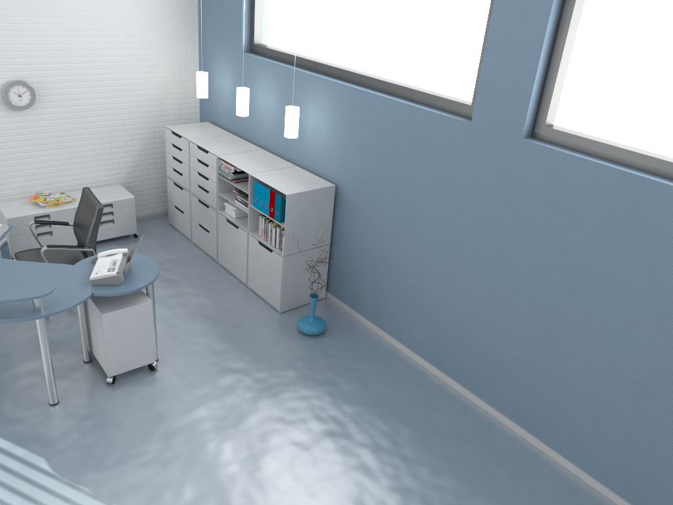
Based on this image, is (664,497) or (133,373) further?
(133,373)

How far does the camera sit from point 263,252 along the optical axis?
5.27 meters

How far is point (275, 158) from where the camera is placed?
5.61 m

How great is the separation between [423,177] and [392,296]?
1.09 metres

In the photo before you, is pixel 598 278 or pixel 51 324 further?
pixel 51 324

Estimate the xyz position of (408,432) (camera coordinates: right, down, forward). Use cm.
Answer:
(50, 125, 405)

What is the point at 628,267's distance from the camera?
328cm

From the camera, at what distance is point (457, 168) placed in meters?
4.06

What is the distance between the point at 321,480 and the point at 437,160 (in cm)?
230

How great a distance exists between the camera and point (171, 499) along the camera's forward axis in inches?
134

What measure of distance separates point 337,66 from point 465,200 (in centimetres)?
175

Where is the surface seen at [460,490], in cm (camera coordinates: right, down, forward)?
(77, 148, 364)

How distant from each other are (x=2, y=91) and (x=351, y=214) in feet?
11.4

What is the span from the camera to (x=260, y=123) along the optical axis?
19.2ft

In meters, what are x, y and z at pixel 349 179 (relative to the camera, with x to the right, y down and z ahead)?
(0.11, -0.63, 4.97)

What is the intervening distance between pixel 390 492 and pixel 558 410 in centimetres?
124

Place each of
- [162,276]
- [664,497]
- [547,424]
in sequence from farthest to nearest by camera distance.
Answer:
[162,276], [547,424], [664,497]

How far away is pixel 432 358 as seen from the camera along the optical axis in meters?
4.68

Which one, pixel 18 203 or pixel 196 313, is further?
pixel 18 203

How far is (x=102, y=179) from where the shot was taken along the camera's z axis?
636 cm

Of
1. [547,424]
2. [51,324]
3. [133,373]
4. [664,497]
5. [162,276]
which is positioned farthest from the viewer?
[162,276]

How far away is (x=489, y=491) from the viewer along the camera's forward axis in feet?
12.0

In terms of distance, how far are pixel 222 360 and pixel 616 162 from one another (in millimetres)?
3114
